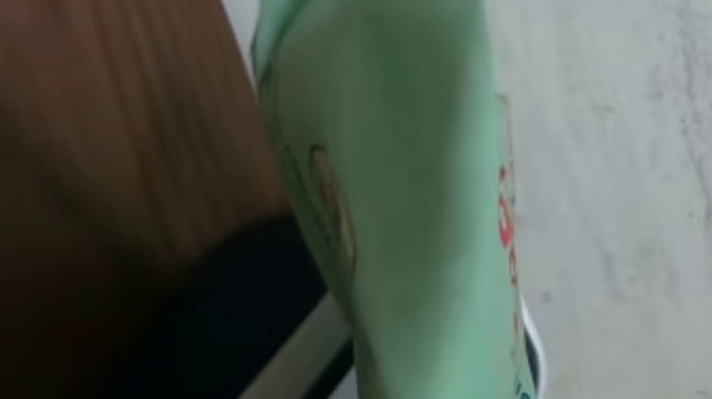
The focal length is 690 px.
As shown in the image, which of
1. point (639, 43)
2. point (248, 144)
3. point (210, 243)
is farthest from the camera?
point (248, 144)

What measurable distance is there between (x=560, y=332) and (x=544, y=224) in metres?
0.041

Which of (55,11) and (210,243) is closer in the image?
(55,11)

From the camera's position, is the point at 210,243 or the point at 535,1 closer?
the point at 535,1

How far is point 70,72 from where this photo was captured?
0.199 m

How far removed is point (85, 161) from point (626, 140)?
0.502ft

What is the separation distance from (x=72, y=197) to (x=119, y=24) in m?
0.057

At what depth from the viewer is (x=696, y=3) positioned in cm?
17.3

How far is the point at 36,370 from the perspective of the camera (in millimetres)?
176

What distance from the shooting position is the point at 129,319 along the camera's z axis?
0.201 meters

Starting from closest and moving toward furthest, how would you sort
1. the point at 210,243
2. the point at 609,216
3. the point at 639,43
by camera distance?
the point at 639,43
the point at 609,216
the point at 210,243

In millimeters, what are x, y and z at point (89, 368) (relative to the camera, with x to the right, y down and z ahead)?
(-69, 45, 188)

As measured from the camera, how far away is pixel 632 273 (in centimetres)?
20.9

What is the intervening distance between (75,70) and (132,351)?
0.259 feet

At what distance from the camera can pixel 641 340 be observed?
217 mm

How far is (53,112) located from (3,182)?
2.5 cm

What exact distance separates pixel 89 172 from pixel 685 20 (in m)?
0.167

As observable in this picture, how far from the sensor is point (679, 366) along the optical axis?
214 mm

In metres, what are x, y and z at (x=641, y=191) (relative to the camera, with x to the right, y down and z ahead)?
(0.086, -0.003, 0.198)

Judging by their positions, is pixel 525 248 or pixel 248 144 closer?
pixel 525 248

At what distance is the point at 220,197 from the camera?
0.240m

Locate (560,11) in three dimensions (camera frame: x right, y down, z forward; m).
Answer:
(0.058, -0.054, 0.191)

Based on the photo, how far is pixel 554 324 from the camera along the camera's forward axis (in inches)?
9.04
